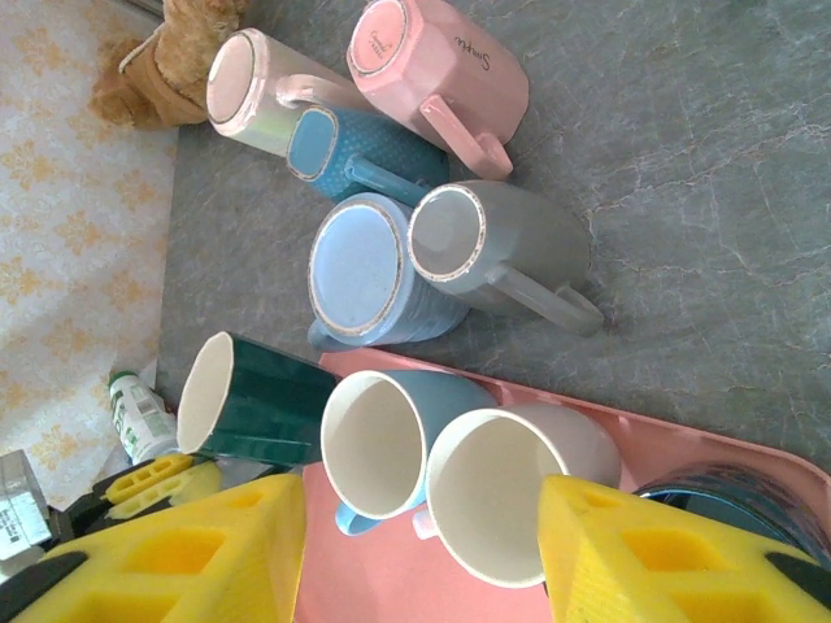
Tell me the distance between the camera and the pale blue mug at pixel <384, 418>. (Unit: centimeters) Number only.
31.4
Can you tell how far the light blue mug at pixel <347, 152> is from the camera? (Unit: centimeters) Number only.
33.6
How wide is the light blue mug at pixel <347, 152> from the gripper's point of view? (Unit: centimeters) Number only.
5.6
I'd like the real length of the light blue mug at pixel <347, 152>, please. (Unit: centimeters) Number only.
11.9
